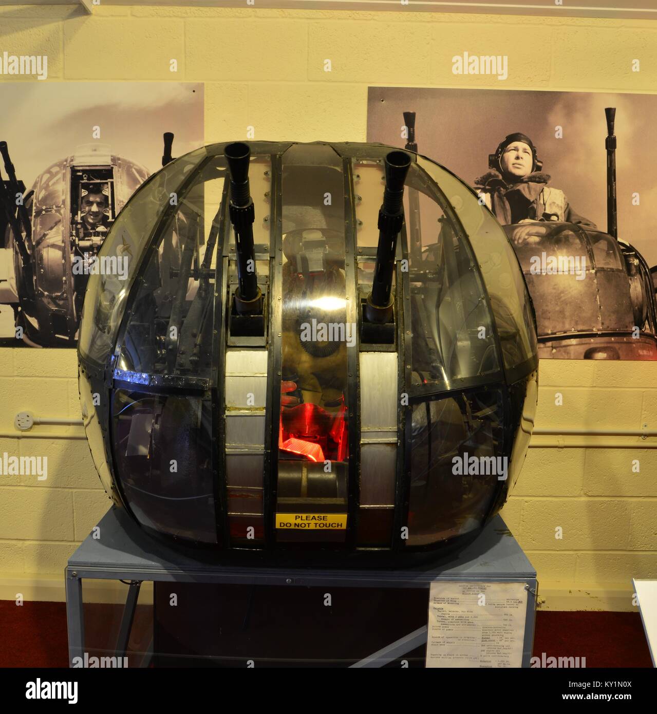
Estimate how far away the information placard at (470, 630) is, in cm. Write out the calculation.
Edge pixels: (427, 624), (525, 624)
Actual span ≈ 25.3 cm
Apparent span = 525 - 427 = 98 px
Focal length ≈ 650 px
Distance = focal length * actual span / apparent span = 650 * 25.3 / 98 = 167.8 cm
